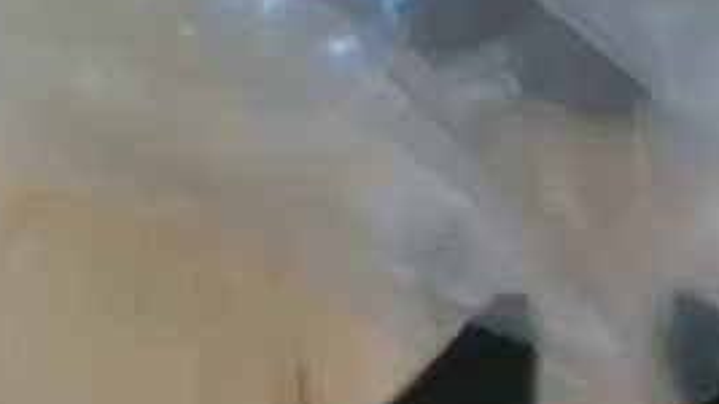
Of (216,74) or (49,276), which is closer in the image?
(49,276)

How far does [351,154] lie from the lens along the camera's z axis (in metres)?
0.22

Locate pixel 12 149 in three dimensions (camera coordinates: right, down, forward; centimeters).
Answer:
(-7.9, -1.2, 22.1)

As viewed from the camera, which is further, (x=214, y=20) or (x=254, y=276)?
(x=214, y=20)

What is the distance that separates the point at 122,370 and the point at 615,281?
113mm

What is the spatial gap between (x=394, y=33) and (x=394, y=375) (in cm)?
9.6

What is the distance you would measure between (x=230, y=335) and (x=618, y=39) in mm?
131

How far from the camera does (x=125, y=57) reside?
0.23 metres

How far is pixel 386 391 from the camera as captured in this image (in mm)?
194

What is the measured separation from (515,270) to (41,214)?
4.31 inches

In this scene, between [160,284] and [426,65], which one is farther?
[426,65]

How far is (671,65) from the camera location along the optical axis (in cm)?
23.4

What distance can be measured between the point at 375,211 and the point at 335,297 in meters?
0.02

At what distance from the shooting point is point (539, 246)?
211 millimetres

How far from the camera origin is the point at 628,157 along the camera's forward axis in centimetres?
22.3

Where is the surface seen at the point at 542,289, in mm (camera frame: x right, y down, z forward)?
(44, 21, 205)

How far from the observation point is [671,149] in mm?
224

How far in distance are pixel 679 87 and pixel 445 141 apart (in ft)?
0.23

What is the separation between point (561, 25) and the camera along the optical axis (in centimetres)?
24.0

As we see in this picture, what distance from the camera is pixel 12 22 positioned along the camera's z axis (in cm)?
23.9

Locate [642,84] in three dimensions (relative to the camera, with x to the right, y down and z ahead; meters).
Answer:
(0.078, -0.033, 0.232)
